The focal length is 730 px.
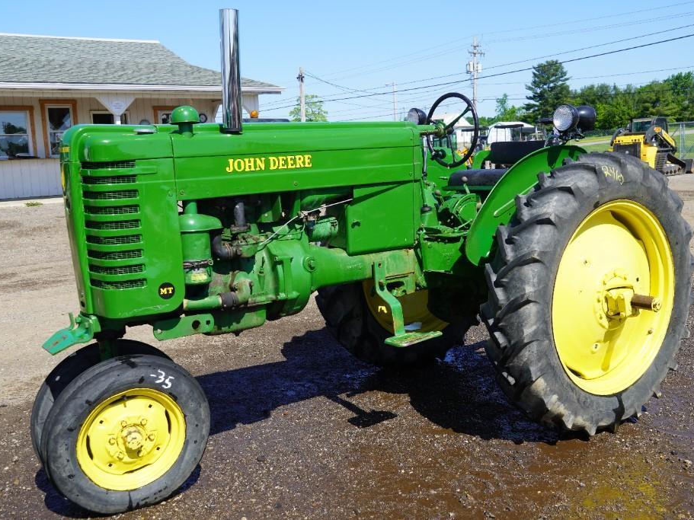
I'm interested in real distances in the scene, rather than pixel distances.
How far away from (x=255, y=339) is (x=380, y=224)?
257 cm

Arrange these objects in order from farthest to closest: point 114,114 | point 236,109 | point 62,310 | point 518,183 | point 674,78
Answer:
point 674,78
point 114,114
point 62,310
point 518,183
point 236,109

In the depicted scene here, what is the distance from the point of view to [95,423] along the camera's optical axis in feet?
11.0

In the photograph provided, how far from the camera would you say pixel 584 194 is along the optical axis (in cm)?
395

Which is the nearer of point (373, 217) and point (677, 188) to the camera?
point (373, 217)

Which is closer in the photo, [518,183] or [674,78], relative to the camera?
[518,183]

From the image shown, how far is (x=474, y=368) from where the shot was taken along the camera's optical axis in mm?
5626

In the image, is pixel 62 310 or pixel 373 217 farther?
pixel 62 310

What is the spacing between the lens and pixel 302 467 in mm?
3971

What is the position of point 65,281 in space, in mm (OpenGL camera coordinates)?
(-3661, -278, -9457)

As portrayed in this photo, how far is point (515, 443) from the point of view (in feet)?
13.8

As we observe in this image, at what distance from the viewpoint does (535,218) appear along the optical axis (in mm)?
3839

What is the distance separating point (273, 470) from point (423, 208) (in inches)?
72.6

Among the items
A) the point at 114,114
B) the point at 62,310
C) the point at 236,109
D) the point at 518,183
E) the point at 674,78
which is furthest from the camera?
the point at 674,78

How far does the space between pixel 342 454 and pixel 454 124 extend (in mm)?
2233

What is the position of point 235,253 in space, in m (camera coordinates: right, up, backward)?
(-0.59, 0.03, -3.83)

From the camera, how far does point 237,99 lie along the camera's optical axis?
12.2 feet

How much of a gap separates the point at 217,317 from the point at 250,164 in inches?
32.8

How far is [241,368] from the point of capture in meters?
5.77

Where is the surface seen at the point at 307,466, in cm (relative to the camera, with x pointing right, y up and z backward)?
(-22, -114, -399)

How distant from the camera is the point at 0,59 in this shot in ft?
65.5

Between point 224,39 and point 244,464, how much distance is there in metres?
2.26

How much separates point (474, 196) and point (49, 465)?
3238 millimetres
